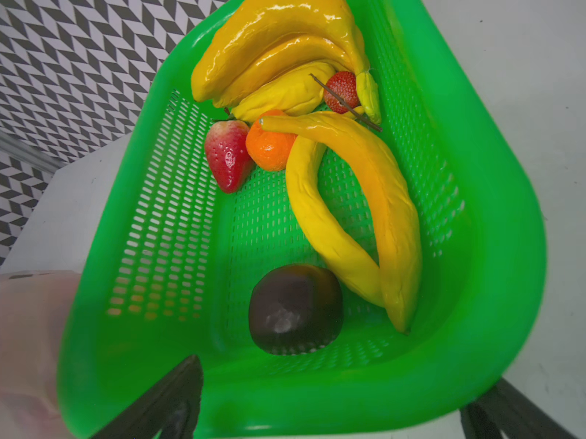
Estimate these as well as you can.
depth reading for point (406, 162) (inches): 6.3
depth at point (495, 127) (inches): 3.2
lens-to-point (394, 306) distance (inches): 4.9
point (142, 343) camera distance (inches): 7.3
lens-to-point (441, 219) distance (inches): 4.4
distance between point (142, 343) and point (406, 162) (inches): 8.7
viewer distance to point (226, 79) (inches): 9.7
